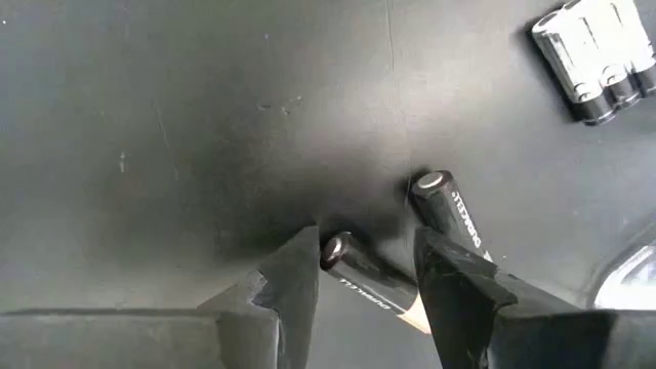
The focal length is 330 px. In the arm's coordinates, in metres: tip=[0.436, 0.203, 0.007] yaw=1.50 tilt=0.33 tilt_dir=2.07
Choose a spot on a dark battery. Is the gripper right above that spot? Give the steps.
Dark battery: at (361, 272)
Where the gripper would land: (364, 241)
Gap right in the picture ≈ -0.003 m
Gap up in the picture ≈ -0.007 m
Picture right, in the arm's axes = (cos(yaw), sin(yaw)) = (cos(1.50), sin(1.50)) = (0.071, 0.997)
Picture up, in the arm's axes = (-sin(yaw), cos(yaw)) = (-0.997, 0.071)
Move = gap right × picture right + gap up × picture up = -0.003 × (0.071, 0.997) + (-0.007) × (-0.997, 0.071) = (0.007, -0.003) m
New position = tip + move = (0.436, 0.203) + (0.007, -0.003) = (0.443, 0.200) m
Length of the move = √(0.007² + (-0.003)²) = 0.008 m
Lined up (within 0.02 m)? 0.008 < 0.02, so yes
